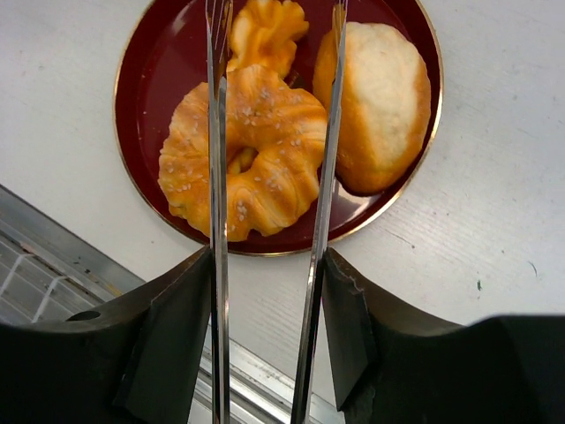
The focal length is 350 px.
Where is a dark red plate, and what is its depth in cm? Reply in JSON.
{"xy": [163, 64], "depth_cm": 35.5}
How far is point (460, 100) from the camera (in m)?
0.307
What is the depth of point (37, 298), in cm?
36.1
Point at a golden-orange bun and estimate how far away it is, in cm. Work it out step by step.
Position in the image: (387, 92)
Opposite edges: (379, 190), (391, 26)
Size in the image = √((391 - 379)² + (190 - 26)²) = 164 px
True size ≈ 13.1 cm
Distance from the camera = focal length · true size / size in the image = 350 · 13.1 / 164 = 28.0 cm
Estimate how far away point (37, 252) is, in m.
0.376
